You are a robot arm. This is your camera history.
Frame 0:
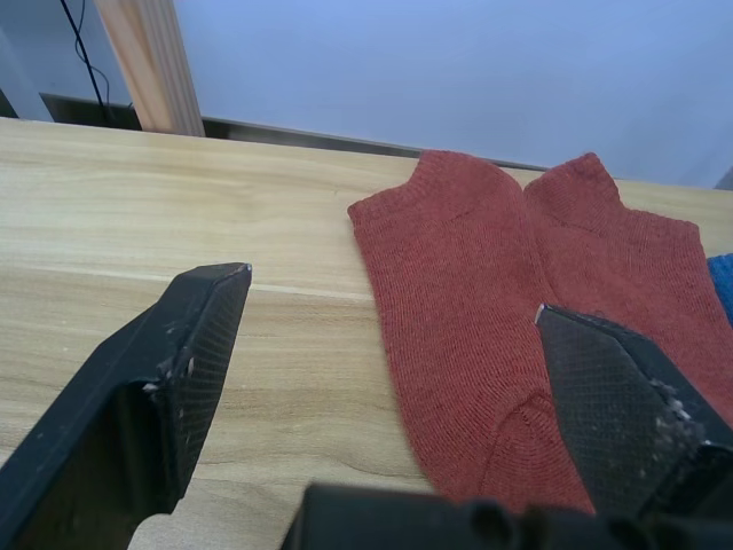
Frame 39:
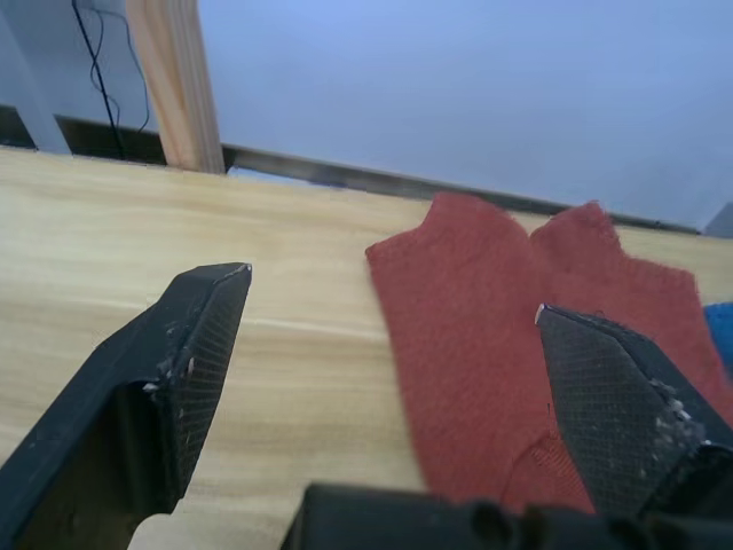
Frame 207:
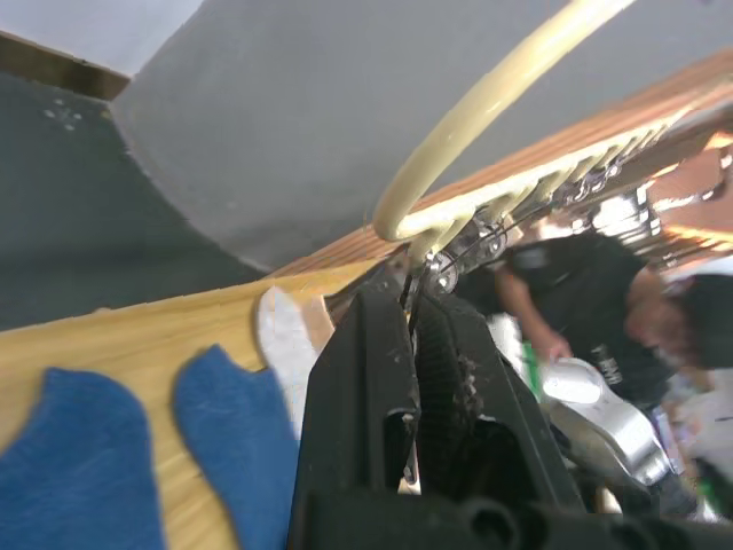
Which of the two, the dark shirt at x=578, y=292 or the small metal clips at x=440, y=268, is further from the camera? The dark shirt.
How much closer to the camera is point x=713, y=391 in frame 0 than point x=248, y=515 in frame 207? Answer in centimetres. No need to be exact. 12 cm.
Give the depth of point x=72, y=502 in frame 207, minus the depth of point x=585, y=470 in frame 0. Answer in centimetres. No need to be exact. 15 cm.
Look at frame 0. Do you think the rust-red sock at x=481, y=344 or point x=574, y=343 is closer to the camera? Point x=574, y=343.
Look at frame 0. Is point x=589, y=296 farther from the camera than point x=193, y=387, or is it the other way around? Point x=589, y=296.
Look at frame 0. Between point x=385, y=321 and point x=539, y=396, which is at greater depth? Point x=385, y=321.
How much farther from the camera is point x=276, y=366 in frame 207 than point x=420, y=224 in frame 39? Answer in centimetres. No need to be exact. 9 cm.
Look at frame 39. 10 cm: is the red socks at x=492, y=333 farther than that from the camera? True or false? True.
